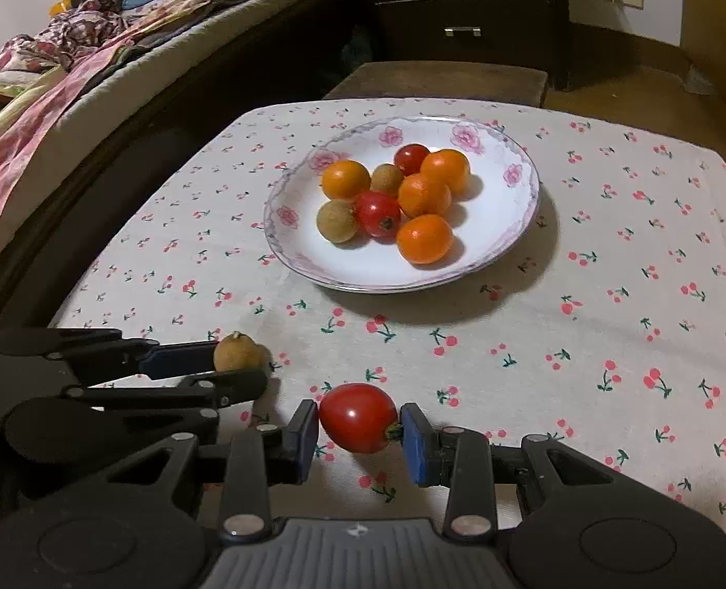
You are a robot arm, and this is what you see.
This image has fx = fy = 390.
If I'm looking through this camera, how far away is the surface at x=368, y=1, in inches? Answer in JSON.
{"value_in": 32.6}
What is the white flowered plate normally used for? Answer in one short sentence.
It is normally used for holding or serving food.
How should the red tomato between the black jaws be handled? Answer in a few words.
Grip gently to avoid squashing it.
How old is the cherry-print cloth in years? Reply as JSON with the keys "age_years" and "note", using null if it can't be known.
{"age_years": null, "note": "The cloth's age can't be told from the photo."}
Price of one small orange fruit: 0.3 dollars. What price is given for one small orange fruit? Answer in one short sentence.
One small orange fruit costs 0.3 dollars.
